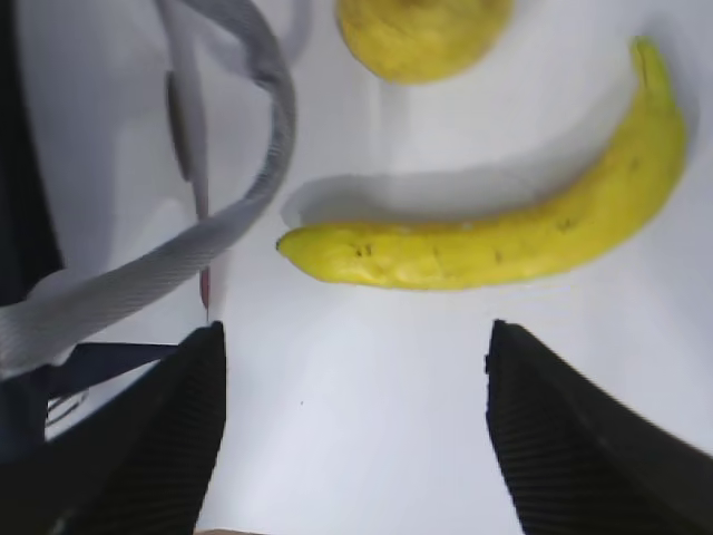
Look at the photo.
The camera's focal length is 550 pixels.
the banana near (x=490, y=241) distance from lens - 27 centimetres
sideways offset of the banana near (x=490, y=241) from fingertips - right 7 centimetres
